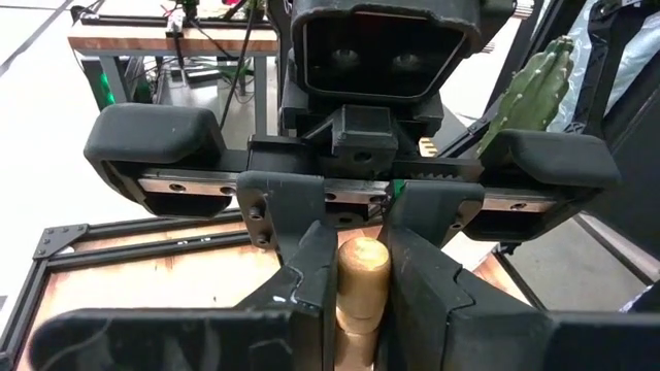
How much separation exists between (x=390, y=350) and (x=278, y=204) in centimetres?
5.6

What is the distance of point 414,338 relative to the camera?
0.082m

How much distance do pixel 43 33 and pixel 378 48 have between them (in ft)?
12.654

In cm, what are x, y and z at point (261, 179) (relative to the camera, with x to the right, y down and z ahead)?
(-2.2, -0.3, 10.5)

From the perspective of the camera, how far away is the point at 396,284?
9.5 centimetres

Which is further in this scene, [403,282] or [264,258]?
[264,258]

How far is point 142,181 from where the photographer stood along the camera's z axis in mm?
127

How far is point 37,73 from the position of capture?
235.2 cm

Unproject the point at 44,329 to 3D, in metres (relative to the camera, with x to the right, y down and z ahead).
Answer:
(-0.030, 0.015, 0.035)

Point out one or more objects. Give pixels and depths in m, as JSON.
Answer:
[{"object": "rounded wooden handle", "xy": [363, 270], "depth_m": 0.094}]

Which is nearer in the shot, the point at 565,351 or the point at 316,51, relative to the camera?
the point at 565,351

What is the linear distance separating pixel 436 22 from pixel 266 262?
1.641ft

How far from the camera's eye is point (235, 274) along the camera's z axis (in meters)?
0.517

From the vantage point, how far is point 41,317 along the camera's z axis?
16.88 inches

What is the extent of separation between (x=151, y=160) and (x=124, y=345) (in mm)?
91

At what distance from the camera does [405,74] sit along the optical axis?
11.0 cm

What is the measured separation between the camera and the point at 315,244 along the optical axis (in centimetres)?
8.9

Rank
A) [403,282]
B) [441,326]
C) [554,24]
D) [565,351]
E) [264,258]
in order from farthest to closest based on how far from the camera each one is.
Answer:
[264,258] → [554,24] → [403,282] → [441,326] → [565,351]
